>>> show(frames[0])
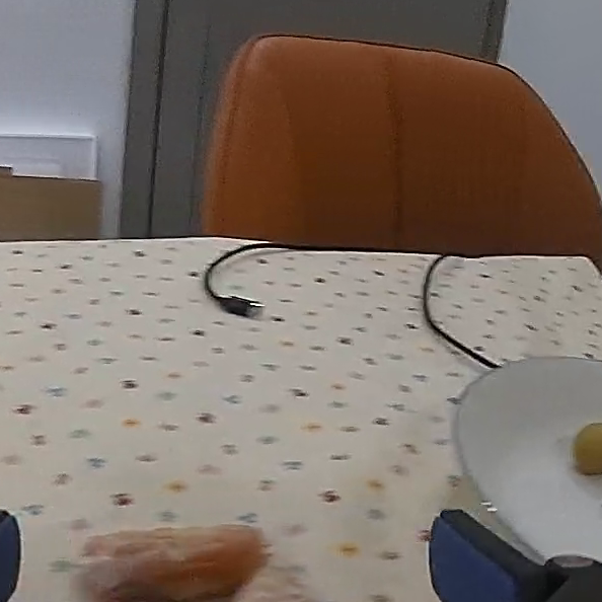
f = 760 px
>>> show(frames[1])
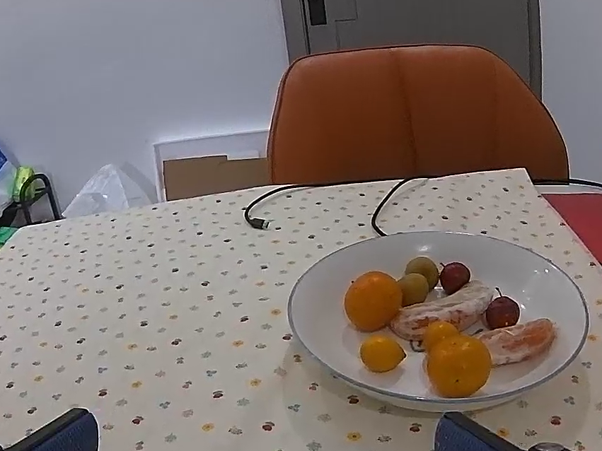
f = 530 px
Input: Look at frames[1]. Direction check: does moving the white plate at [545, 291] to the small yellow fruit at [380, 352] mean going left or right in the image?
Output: Left
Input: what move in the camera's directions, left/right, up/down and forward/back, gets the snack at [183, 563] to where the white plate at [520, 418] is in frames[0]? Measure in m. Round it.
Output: Right by 0.16 meters, up by 0.04 meters and forward by 0.10 meters
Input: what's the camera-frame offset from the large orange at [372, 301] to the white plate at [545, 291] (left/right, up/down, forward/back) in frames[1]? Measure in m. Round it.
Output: Right by 0.13 meters, up by 0.01 meters and back by 0.01 meters
